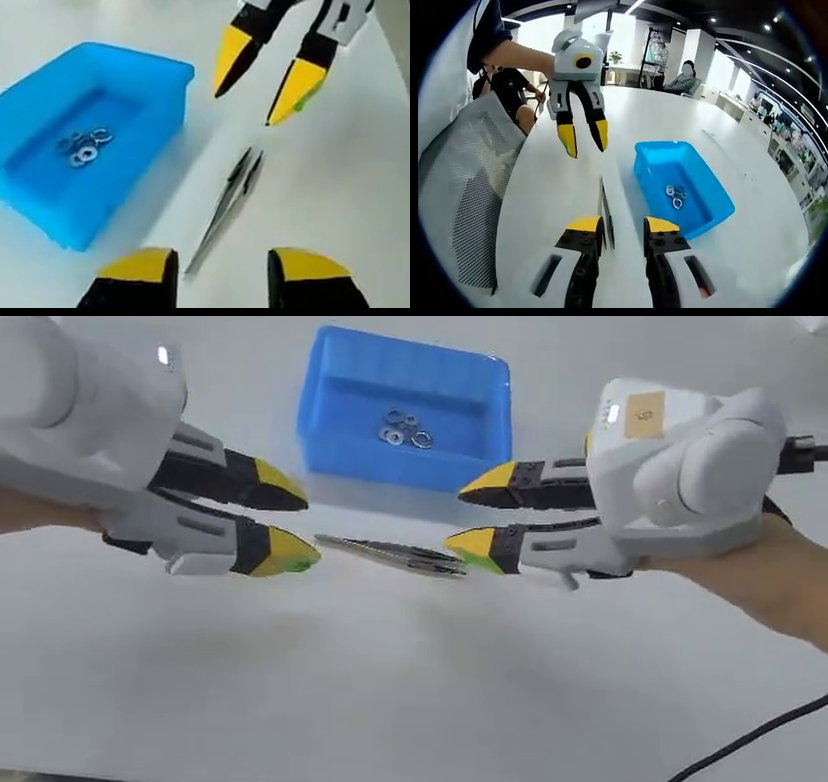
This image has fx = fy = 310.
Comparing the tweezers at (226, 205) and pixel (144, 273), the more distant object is the tweezers at (226, 205).
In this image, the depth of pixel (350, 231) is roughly 196 millimeters.
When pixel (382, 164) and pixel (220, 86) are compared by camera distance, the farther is pixel (382, 164).
